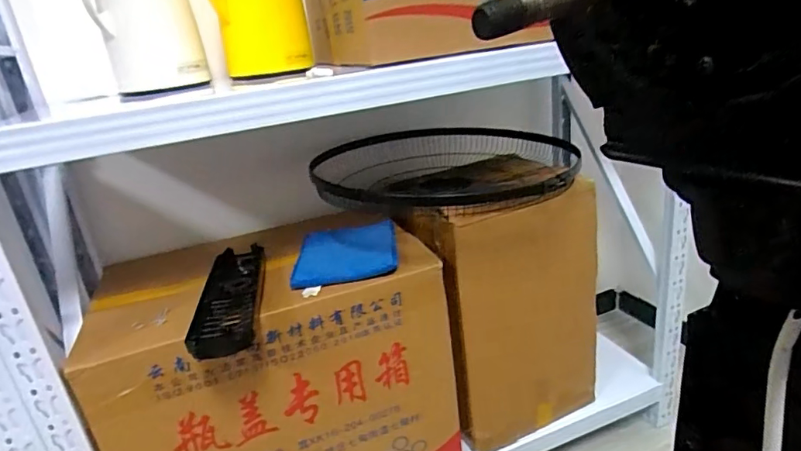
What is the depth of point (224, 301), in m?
0.815
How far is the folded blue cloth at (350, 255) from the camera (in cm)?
90.5
